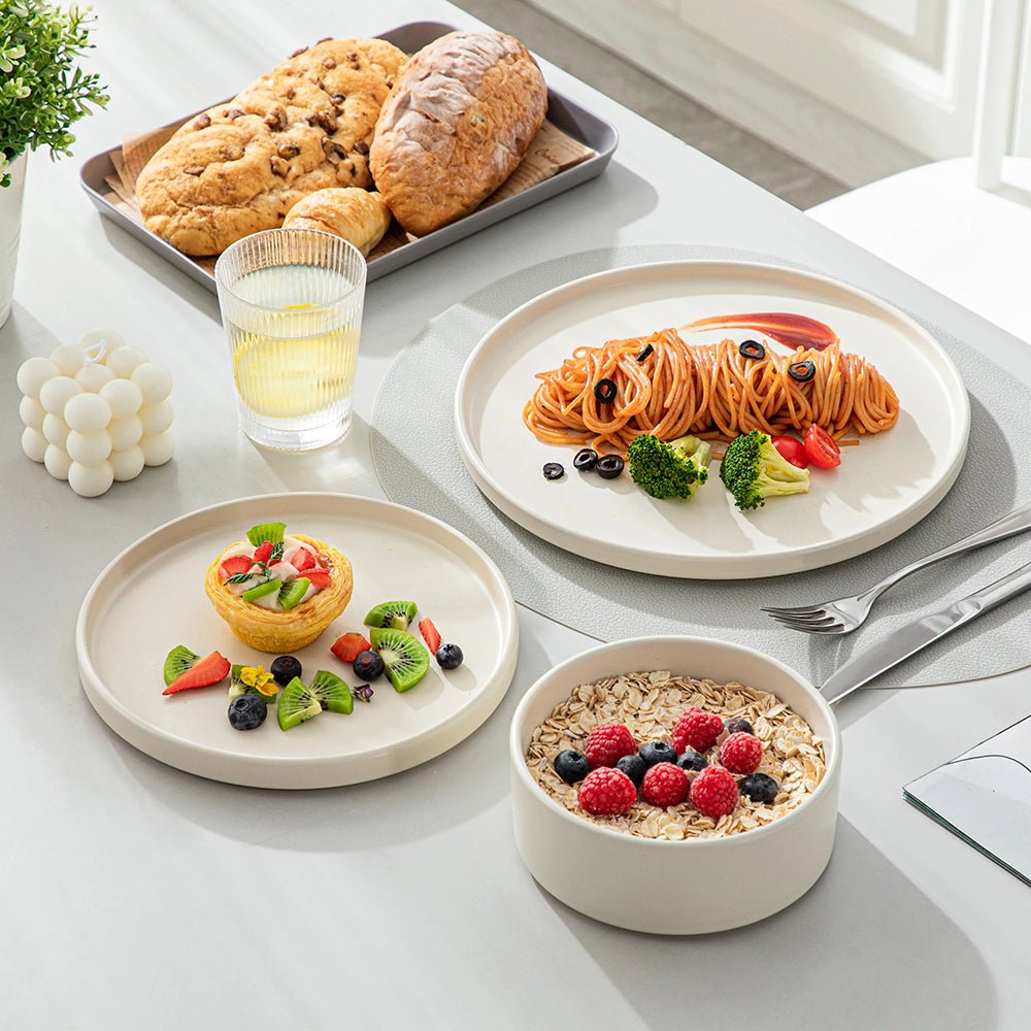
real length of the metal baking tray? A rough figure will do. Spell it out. thirty-two centimetres
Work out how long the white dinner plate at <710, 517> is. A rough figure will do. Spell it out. twenty-seven centimetres
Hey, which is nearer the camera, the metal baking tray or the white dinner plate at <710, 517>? the white dinner plate
